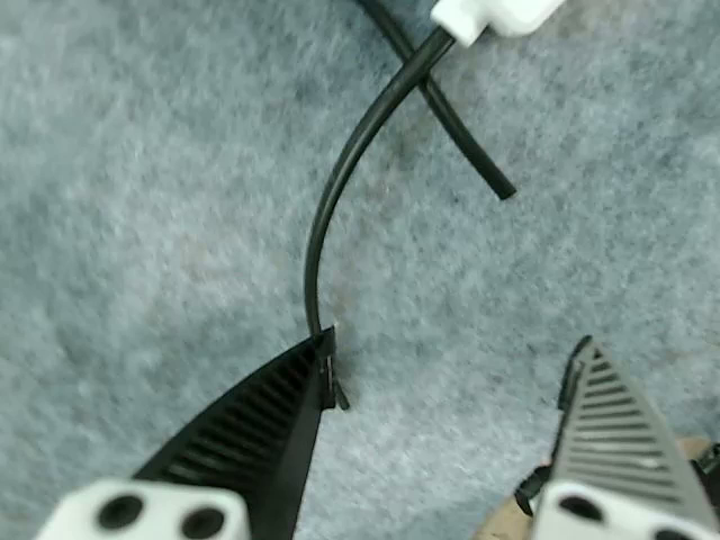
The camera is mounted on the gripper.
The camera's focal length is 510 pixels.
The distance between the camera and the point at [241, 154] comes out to fourteen centimetres.
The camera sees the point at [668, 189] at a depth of fourteen centimetres.
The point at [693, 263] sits fifteen centimetres from the camera.
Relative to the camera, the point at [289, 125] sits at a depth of fourteen centimetres.
